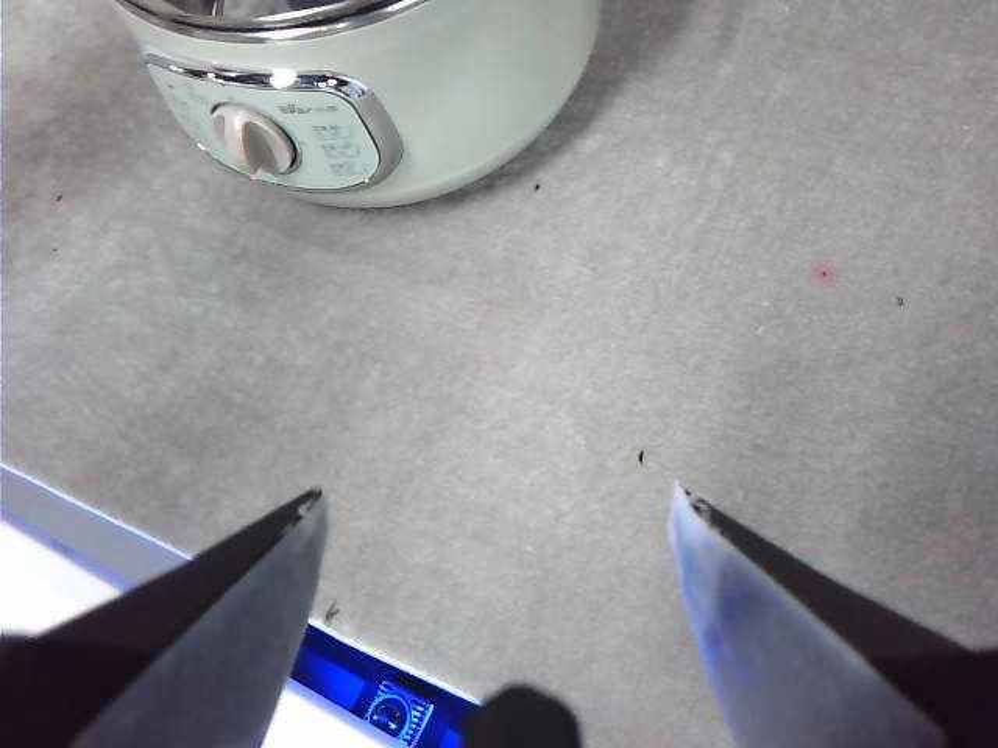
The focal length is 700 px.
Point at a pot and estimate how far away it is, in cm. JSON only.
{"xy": [470, 94], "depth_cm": 32.5}
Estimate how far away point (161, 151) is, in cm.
44.0
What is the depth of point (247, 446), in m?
0.362
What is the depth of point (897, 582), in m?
0.298
